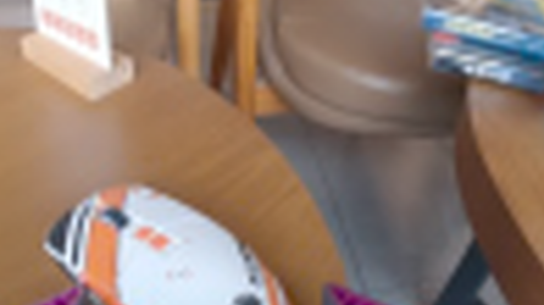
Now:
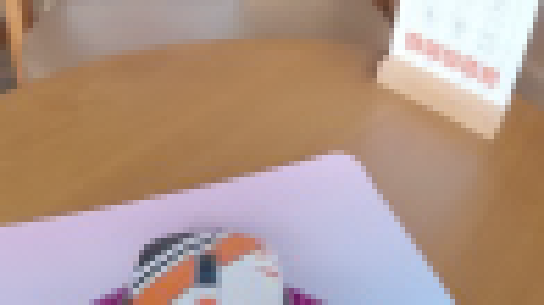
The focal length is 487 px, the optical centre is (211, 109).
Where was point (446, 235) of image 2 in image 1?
out of view
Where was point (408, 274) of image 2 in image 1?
out of view
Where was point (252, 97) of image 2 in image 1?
out of view
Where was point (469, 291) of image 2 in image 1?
out of view
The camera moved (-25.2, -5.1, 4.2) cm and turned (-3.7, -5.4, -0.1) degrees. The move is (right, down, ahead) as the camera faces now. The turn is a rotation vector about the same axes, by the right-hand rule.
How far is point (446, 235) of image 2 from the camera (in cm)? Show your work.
Match in image 1: out of view, so can't triangulate
Depth ≈ 24.6 cm
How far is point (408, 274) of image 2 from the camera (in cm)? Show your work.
Match in image 1: out of view, so can't triangulate
Depth ≈ 22.6 cm
